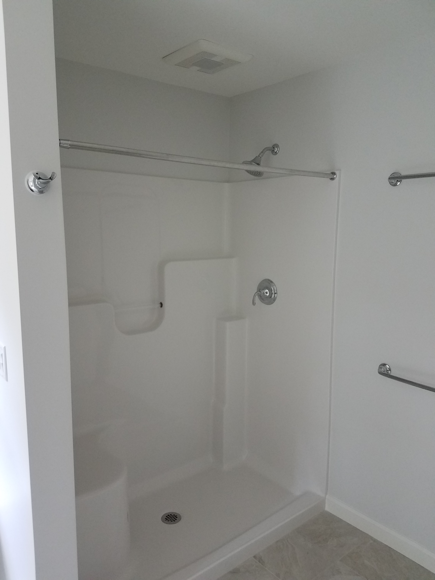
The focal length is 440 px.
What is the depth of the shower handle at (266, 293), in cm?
266.6
